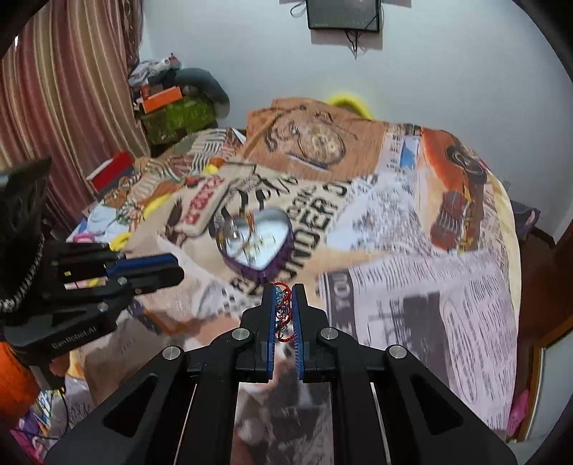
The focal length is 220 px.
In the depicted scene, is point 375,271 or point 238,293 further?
point 238,293

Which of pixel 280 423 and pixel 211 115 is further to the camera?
pixel 211 115

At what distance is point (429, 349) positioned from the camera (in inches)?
6.39

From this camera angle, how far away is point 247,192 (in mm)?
377

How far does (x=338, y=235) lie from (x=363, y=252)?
48 millimetres

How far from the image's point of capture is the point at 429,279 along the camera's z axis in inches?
8.39

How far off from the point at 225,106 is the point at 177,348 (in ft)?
6.020

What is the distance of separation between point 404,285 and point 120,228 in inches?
31.14

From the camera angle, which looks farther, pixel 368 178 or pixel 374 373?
pixel 368 178

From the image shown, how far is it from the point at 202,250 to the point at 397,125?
2.443 feet

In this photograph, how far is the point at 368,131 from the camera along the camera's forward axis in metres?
0.602

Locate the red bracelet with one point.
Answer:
(282,315)

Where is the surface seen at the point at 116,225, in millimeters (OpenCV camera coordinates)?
(-567, -38, 619)

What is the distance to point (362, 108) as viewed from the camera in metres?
1.106

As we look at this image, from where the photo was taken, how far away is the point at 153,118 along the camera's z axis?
49.52 inches

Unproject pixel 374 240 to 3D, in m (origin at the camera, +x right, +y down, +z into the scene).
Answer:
(0.123, 0.006, 0.271)

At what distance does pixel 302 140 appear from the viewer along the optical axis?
53.1 centimetres

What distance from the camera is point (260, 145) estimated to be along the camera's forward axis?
54.2cm
